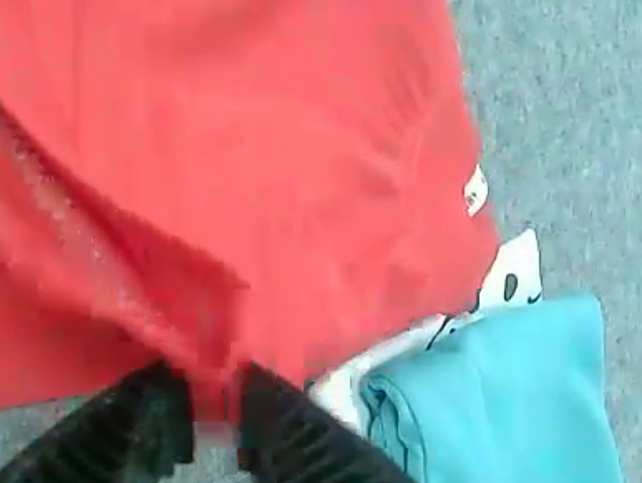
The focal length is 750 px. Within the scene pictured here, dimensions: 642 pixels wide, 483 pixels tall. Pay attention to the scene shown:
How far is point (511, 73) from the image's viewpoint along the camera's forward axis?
1.043 feet

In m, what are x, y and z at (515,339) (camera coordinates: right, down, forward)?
(0.072, 0.037, 0.289)

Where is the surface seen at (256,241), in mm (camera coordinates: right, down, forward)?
(-17, 0, 203)

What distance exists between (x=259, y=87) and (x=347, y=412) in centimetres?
10.5

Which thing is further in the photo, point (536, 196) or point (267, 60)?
point (536, 196)

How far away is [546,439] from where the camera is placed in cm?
30.4

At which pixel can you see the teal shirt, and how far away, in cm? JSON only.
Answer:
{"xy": [515, 453], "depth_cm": 28.3}

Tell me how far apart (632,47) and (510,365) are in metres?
0.18

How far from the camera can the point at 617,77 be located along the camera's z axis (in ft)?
1.22

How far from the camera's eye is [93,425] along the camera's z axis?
0.363 feet

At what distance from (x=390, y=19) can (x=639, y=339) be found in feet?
0.82

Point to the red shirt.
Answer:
(136, 105)

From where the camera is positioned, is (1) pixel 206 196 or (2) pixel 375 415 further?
(2) pixel 375 415

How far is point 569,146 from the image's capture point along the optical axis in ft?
1.15

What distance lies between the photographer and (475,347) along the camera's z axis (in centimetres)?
27.0

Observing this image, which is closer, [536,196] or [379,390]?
[379,390]

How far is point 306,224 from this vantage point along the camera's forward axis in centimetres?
21.5

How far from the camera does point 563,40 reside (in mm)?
340

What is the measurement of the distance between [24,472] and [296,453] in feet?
0.12
